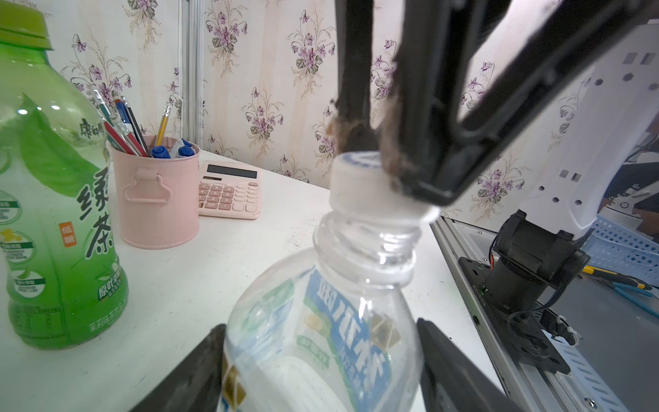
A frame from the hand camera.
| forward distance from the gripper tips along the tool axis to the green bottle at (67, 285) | 6.1 cm |
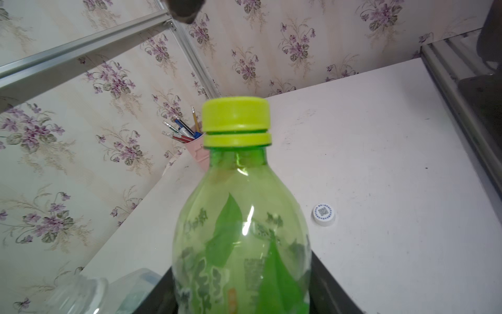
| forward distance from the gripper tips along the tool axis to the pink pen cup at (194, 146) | 30.3 cm |
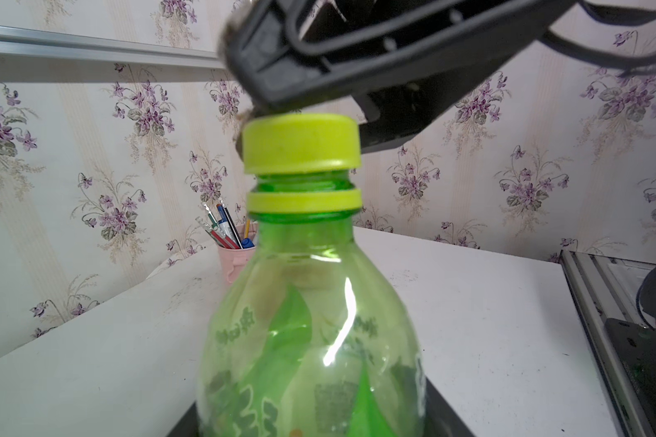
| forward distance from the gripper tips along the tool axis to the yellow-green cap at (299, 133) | 0.6 cm |
